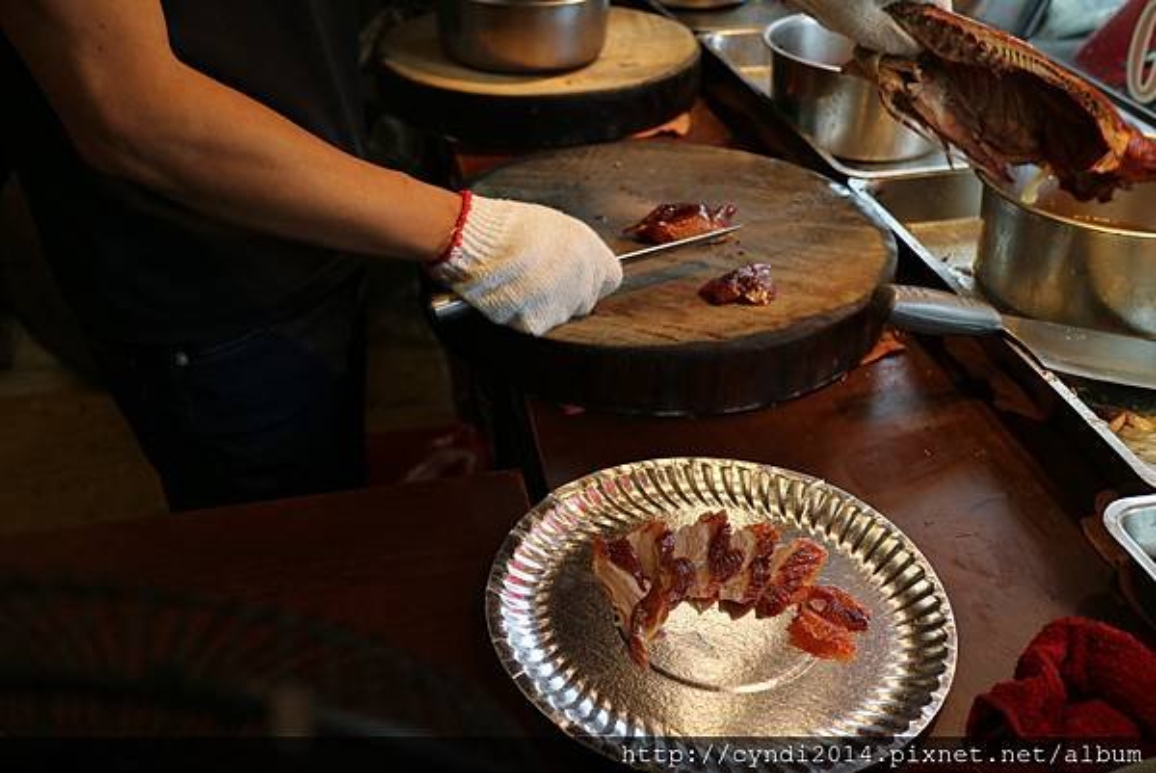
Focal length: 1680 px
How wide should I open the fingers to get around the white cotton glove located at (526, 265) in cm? About 9 cm.
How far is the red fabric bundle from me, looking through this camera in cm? About 94 cm.
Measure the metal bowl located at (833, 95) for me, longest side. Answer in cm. About 17 cm.
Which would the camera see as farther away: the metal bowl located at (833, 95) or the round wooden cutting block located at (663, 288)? The metal bowl.
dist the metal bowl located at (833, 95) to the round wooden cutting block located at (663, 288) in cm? About 38 cm.
